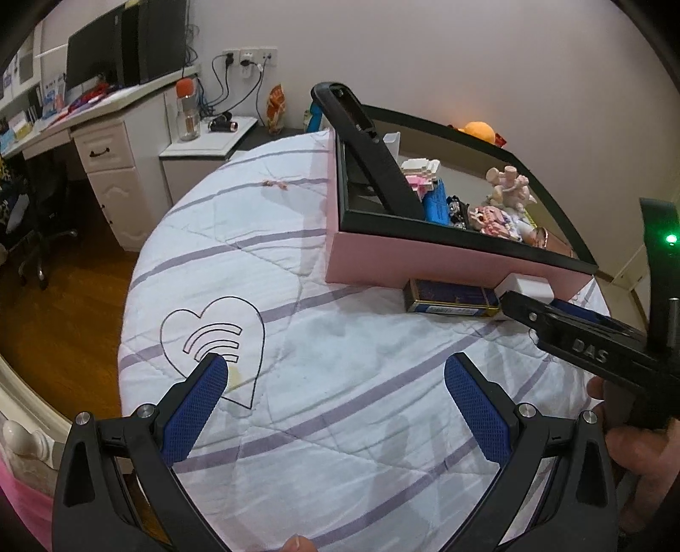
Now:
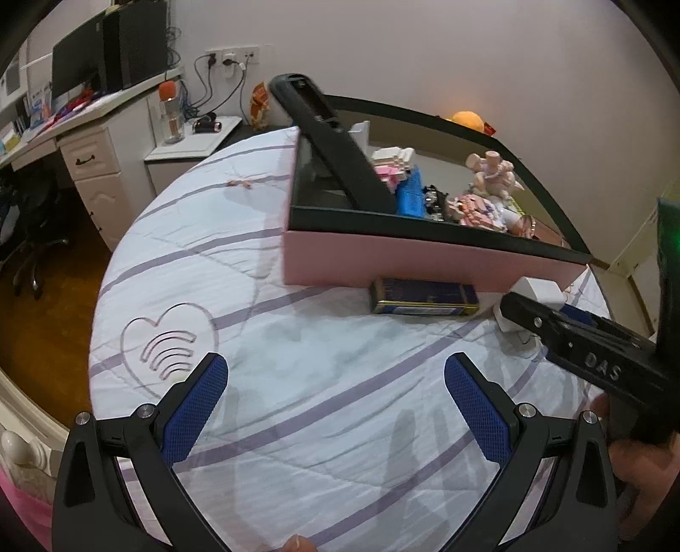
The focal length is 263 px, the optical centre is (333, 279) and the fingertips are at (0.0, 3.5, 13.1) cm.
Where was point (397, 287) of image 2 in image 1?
[428, 288]
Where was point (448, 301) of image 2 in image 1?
[472, 302]
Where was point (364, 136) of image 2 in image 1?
[396, 147]
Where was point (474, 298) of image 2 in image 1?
[495, 301]
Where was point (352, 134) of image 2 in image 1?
[387, 144]
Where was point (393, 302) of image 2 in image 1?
[426, 302]
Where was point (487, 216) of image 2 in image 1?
[505, 227]
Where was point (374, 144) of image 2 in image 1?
[403, 154]
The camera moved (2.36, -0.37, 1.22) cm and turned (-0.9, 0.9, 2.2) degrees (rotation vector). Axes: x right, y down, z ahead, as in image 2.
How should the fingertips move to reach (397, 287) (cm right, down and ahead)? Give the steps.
Match in image 1: (428, 288)
Lens distortion: too large to triangulate
Depth by eye ~ 16.0 cm
Right of the camera = (x - centre x) * depth / focal length = (397 - 333) * 16.0 / 263 = 3.9 cm
Down from the camera = (y - centre y) * depth / focal length = (287 - 279) * 16.0 / 263 = 0.5 cm
Offset = (right, down, depth) - fingertips = (3.9, 0.5, 16.0) - (0.0, 3.5, 13.1) = (3.9, -3.0, 2.9) cm
Between the fingers? no
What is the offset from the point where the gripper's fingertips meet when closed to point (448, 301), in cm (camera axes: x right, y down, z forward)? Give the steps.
Match in image 1: (472, 302)
Lens distortion: too large to triangulate
Depth by eye ~ 16.1 cm
Right of the camera ~ 7.6 cm
Down from the camera ~ 1.4 cm
Offset = (right, down, depth) - fingertips = (7.6, 1.4, 16.1) - (0.0, 3.5, 13.1) = (7.6, -2.1, 3.0) cm
Between the fingers? no
